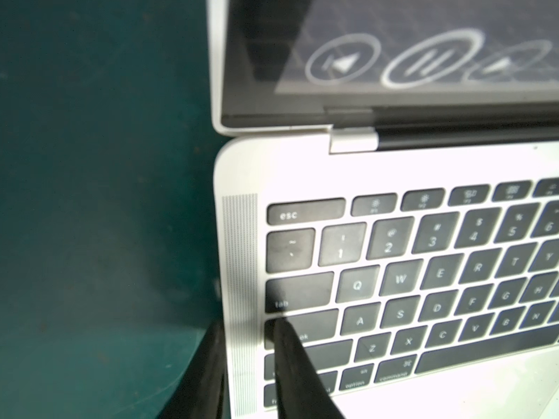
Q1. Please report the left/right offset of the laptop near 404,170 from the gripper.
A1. Close to 4.8 centimeters to the right.

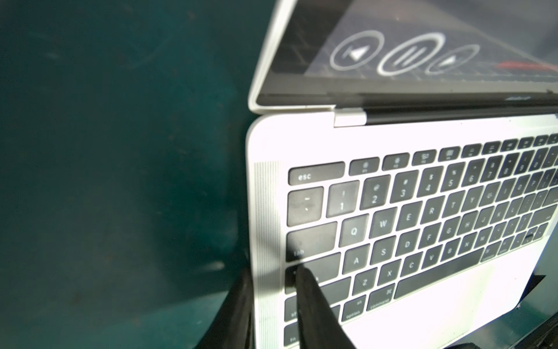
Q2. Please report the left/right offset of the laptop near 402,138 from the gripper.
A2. Close to 5.7 centimeters to the right.

